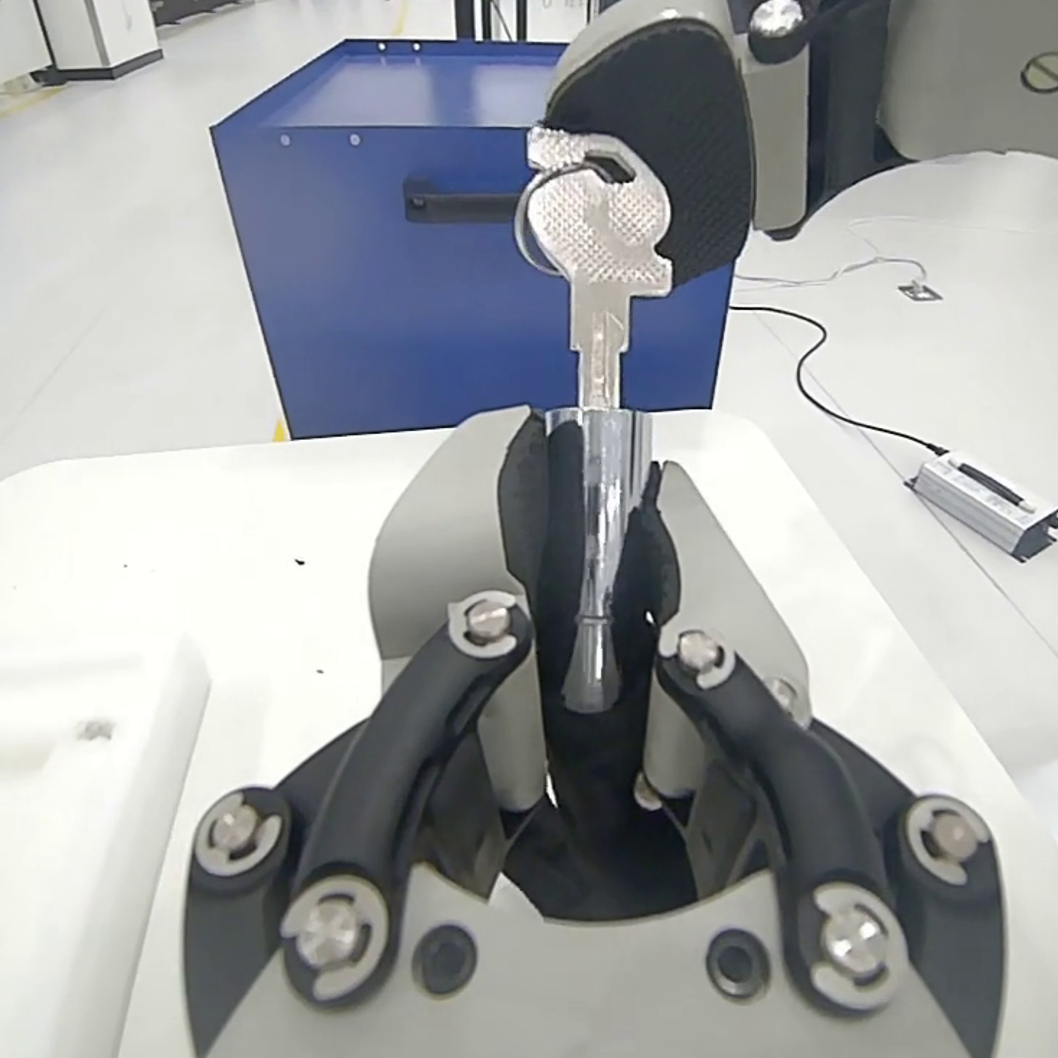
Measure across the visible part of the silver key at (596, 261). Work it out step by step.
Actual size ≈ 5.0 cm
Edges: (594, 136), (600, 408)
Size in pixels = √((600 - 594)² + (408 - 136)²) = 272 px
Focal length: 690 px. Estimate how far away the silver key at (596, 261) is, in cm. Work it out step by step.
Depth = focal length × actual size / size in pixels = 690 × 5.0 / 272 = 12.7 cm
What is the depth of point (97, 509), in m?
0.474
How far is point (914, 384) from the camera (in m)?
1.965
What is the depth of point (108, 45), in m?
4.701
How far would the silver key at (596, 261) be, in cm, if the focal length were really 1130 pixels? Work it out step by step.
Depth = focal length × actual size / size in pixels = 1130 × 5.0 / 272 = 20.8 cm
